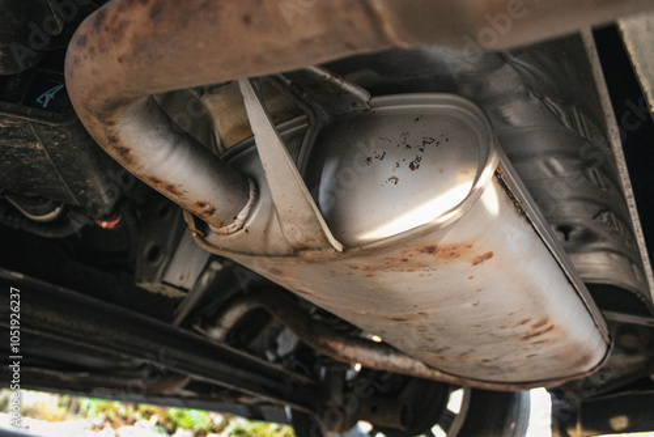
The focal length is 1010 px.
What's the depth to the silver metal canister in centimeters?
99.1
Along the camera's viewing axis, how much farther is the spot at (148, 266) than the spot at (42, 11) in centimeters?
29.4
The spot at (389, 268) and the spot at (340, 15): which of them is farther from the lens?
spot at (389, 268)
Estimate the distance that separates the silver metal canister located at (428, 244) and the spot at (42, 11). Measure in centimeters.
46.0
